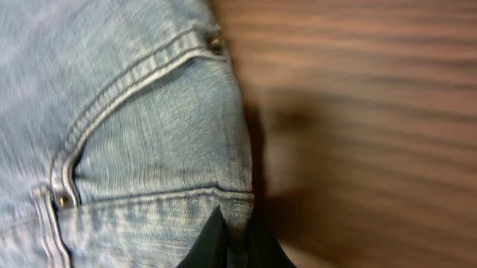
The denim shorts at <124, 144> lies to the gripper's left.
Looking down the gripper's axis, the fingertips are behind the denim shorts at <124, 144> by 3.2 cm.
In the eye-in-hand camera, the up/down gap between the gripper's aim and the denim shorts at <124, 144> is 1.7 cm up.
